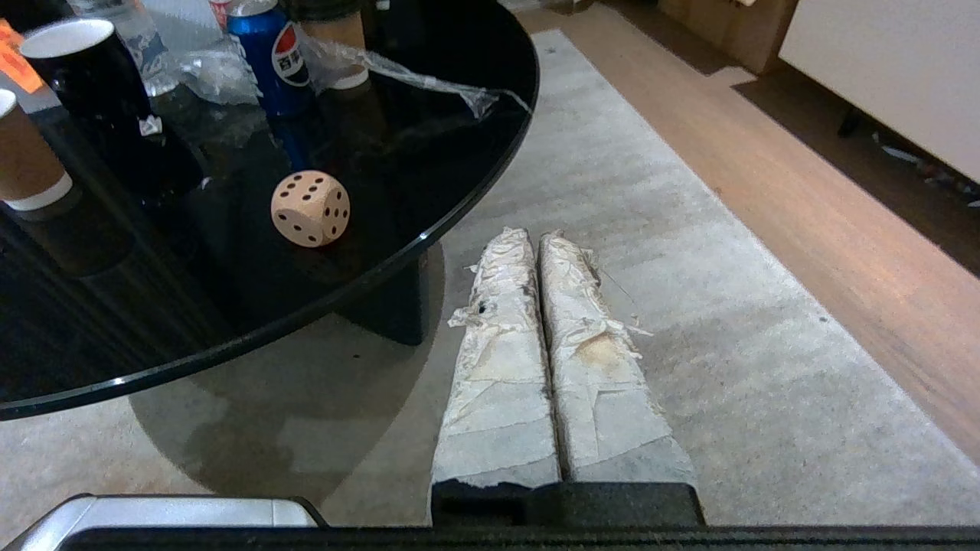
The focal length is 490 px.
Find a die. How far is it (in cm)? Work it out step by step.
Position in the image: (311, 201)
Edges: (271, 209), (350, 209)
Apparent span = 350 - 271 = 79 px
Real span ≈ 6.4 cm
Distance from the camera = focal length × real span / apparent span = 490 × 6.4 / 79 = 39.7 cm
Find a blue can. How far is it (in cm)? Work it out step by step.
Position in the image: (260, 25)
Edges: (248, 66), (298, 44)
Apparent span = √((298 - 248)² + (66 - 44)²) = 55 px
Real span ≈ 5.8 cm
Distance from the camera = focal length × real span / apparent span = 490 × 5.8 / 55 = 51.7 cm
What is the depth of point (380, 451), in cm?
75.0
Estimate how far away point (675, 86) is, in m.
1.389
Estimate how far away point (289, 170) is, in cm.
51.1
